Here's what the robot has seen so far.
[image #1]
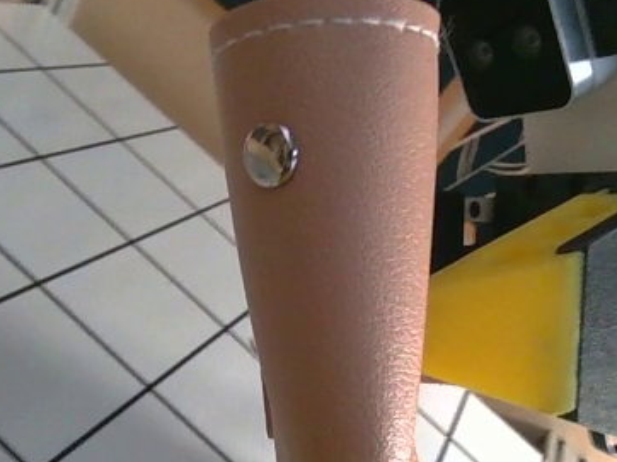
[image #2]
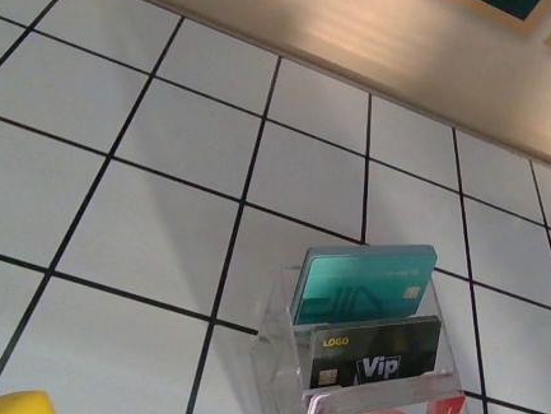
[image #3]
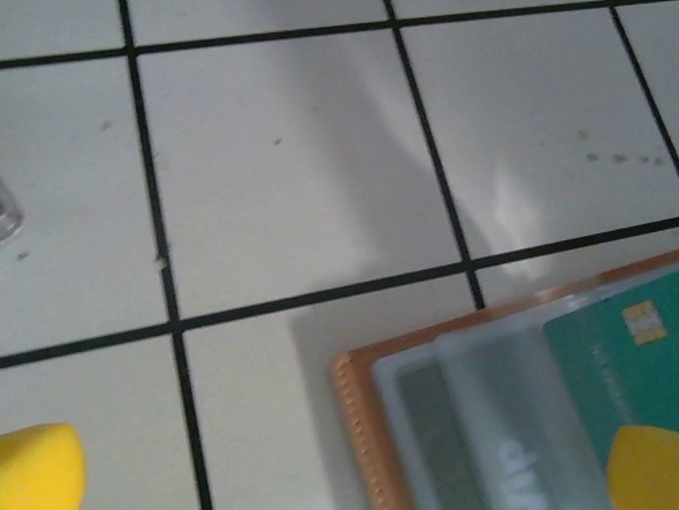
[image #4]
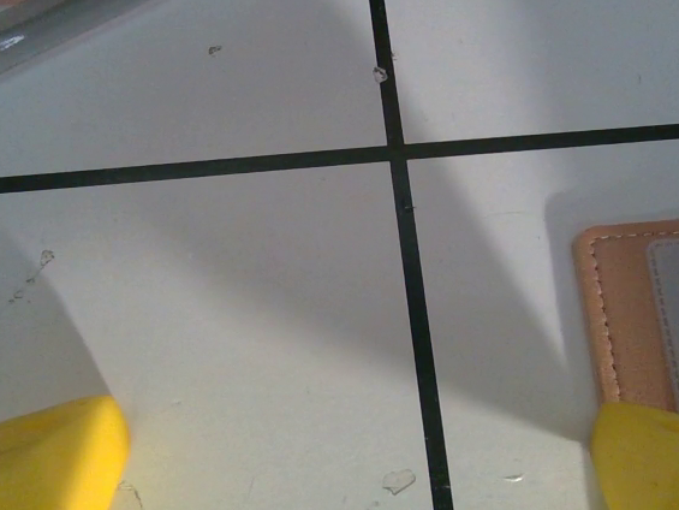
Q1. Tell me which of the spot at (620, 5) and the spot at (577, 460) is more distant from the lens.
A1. The spot at (620, 5)

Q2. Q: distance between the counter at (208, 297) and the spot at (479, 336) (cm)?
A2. Roughly 5.8 cm

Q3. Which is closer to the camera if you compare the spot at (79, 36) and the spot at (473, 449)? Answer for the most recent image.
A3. The spot at (473, 449)

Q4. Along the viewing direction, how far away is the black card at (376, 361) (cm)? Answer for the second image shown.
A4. Roughly 27.8 cm

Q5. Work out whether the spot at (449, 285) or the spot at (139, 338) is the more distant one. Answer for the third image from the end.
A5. The spot at (449, 285)

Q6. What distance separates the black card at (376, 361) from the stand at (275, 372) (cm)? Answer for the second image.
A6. Roughly 5.7 cm

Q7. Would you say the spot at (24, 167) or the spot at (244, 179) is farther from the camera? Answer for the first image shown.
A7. The spot at (24, 167)

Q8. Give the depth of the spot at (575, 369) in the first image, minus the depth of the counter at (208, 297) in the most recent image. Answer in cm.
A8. 3.1 cm

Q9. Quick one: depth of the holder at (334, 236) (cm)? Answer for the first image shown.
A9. Roughly 6.9 cm

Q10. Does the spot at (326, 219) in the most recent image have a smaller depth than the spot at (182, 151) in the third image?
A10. Yes

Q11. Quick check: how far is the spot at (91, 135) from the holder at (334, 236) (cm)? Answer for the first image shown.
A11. Roughly 57.9 cm

